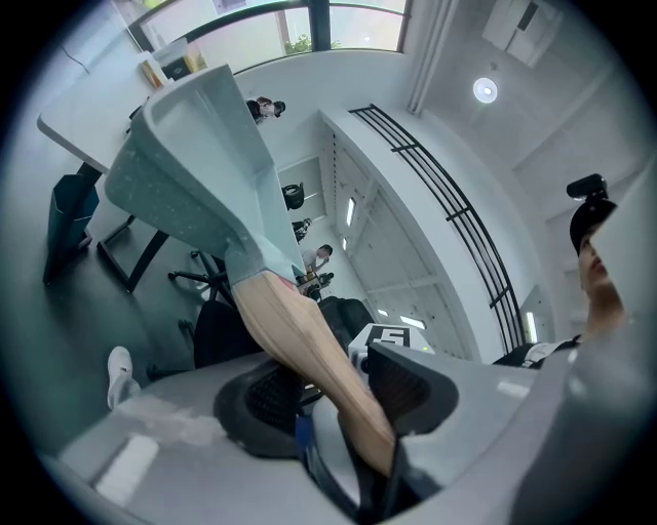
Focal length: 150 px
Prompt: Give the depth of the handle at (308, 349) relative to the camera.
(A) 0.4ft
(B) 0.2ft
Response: A

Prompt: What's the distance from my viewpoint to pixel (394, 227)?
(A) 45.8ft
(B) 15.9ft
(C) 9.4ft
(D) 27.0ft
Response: C

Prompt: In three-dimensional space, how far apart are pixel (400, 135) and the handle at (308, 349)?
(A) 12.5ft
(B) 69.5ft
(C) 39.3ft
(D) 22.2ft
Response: A

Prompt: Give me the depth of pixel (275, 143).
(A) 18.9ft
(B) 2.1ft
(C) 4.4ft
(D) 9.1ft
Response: D

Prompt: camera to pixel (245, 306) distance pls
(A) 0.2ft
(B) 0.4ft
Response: B

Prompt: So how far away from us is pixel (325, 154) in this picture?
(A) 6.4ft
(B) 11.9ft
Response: B

